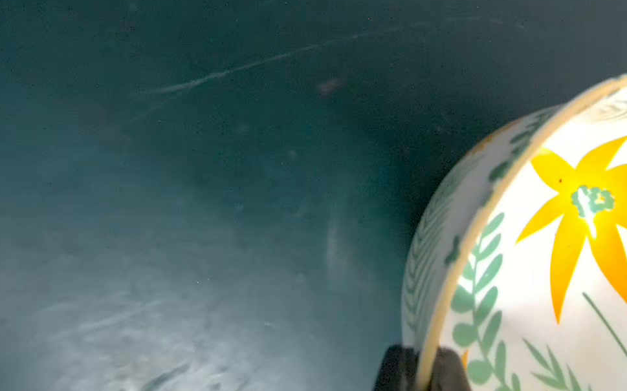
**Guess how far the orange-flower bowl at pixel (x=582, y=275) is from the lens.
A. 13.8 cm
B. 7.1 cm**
A. 13.8 cm

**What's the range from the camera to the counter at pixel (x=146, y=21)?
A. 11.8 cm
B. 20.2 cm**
A. 11.8 cm

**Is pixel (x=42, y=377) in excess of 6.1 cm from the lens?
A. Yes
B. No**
A. Yes

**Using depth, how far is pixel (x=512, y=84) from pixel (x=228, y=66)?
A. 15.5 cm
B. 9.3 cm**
B. 9.3 cm

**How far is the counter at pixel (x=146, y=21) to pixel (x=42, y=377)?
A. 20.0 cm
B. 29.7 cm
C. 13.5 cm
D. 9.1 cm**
D. 9.1 cm

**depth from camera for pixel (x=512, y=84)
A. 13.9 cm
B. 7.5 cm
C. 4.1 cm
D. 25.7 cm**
A. 13.9 cm

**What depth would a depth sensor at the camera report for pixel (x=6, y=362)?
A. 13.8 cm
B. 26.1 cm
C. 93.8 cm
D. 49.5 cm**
A. 13.8 cm

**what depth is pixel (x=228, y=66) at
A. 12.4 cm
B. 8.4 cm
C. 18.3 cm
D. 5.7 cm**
A. 12.4 cm

